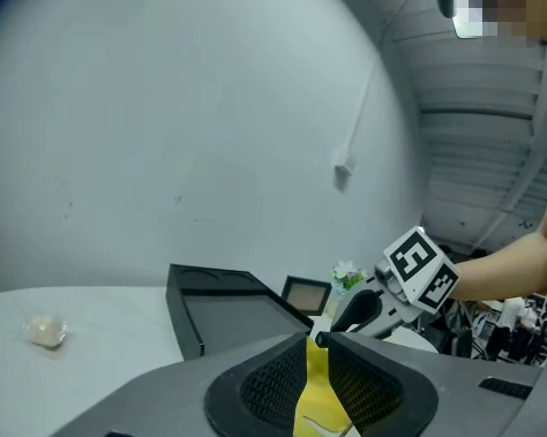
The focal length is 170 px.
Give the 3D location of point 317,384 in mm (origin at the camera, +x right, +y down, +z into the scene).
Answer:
(57, 258, 192)

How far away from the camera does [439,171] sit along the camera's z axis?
6.134 ft

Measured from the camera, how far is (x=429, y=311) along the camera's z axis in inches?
5.42

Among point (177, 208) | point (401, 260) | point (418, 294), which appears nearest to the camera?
point (418, 294)

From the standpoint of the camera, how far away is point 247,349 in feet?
0.250

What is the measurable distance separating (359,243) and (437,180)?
2.472 metres

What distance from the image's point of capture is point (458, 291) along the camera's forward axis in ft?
0.518

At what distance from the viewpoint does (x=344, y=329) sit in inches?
8.81

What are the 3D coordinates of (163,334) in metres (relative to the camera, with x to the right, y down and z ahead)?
(-0.196, 0.184, 0.242)

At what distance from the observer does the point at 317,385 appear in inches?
7.45

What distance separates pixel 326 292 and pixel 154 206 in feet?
1.651

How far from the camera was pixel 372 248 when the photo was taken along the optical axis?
1042mm

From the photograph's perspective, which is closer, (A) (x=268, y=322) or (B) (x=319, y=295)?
(A) (x=268, y=322)

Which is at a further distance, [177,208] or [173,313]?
[177,208]

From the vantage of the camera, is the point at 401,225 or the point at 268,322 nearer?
the point at 268,322

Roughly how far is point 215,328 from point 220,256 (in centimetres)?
28.6

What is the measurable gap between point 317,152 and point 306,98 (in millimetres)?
200

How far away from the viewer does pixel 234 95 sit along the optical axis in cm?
44.4

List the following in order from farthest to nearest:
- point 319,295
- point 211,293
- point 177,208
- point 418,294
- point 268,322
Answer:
point 319,295 > point 177,208 > point 211,293 > point 268,322 > point 418,294

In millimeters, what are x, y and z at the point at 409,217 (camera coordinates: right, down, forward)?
(1372, -58, 1463)

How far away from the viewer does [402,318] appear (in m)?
0.154

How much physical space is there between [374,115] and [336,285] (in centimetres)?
93.5
